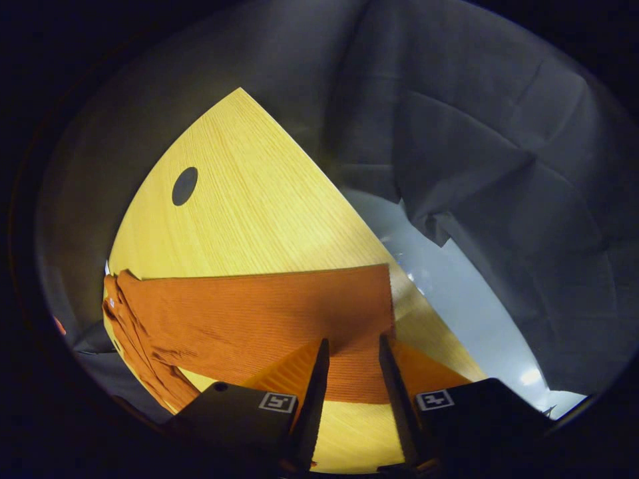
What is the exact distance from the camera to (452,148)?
367 millimetres

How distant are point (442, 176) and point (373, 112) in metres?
0.26

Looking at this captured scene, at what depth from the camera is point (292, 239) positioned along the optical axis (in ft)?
0.52

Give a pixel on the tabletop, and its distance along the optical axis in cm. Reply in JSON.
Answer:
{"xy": [237, 195], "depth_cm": 18.4}

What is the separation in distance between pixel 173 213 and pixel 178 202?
0.02 metres

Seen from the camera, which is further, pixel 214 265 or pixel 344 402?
pixel 214 265

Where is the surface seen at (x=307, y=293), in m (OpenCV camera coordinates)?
(-0.009, 0.043, 0.147)

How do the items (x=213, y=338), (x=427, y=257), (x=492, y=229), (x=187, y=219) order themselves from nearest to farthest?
(x=213, y=338), (x=187, y=219), (x=492, y=229), (x=427, y=257)

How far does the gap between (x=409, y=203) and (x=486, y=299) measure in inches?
23.28

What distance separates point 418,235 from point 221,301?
816 mm

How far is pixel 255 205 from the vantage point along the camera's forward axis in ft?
0.57

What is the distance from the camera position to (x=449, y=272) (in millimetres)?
771

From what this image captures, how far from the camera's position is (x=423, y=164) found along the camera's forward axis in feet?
1.60

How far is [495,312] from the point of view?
0.65 m

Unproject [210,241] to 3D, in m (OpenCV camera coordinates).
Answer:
(-0.107, 0.002, 0.190)

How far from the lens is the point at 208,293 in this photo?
0.18m

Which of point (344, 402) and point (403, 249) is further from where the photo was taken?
point (403, 249)

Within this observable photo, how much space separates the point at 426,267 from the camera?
0.82 metres
